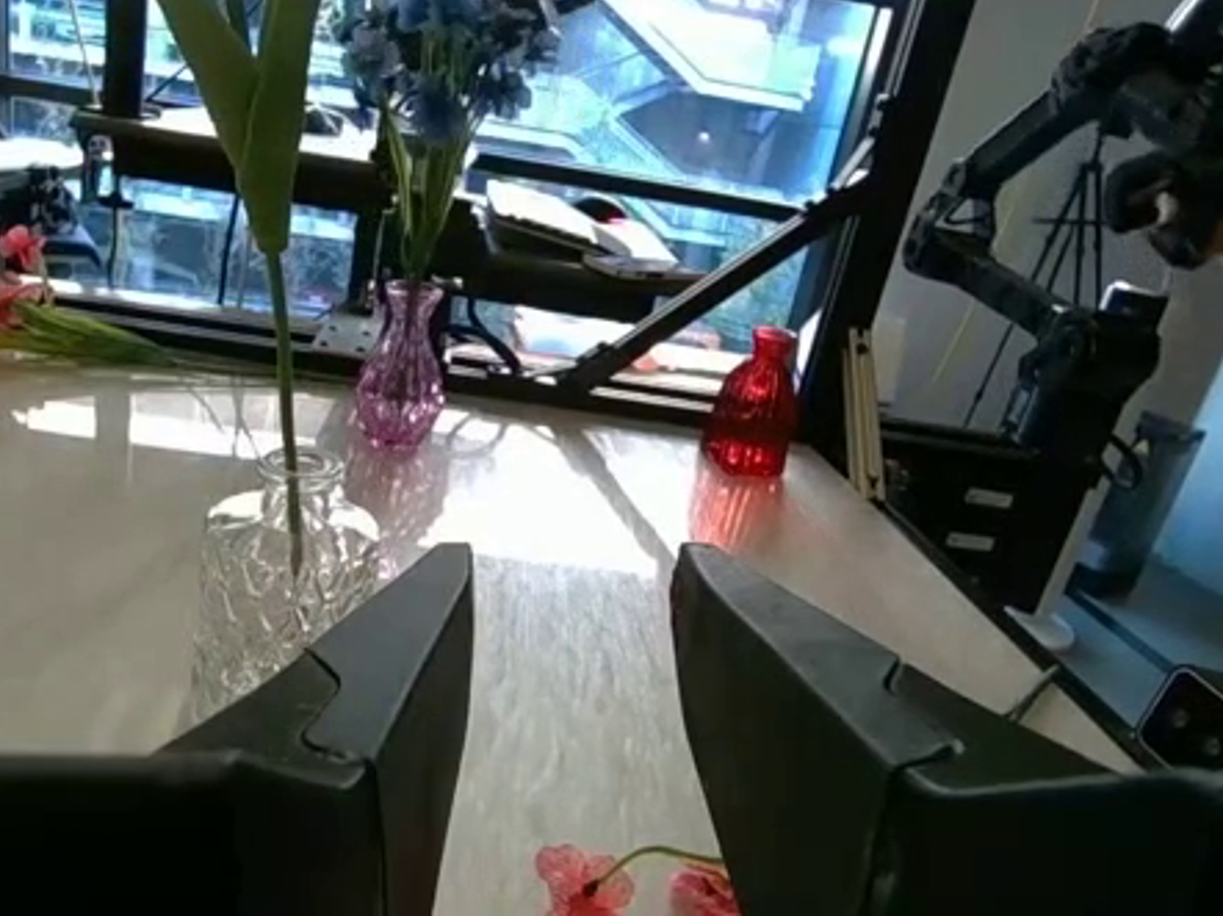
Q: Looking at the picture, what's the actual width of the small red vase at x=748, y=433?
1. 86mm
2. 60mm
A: 2. 60mm
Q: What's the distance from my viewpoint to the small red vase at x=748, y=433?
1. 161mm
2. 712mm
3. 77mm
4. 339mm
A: 2. 712mm
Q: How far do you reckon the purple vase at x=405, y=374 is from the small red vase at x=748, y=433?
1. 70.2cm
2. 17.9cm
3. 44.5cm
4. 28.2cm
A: 4. 28.2cm
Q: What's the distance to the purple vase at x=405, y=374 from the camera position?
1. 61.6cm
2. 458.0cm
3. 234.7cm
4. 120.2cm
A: 1. 61.6cm
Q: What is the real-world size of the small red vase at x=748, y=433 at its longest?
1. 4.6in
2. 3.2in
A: 1. 4.6in
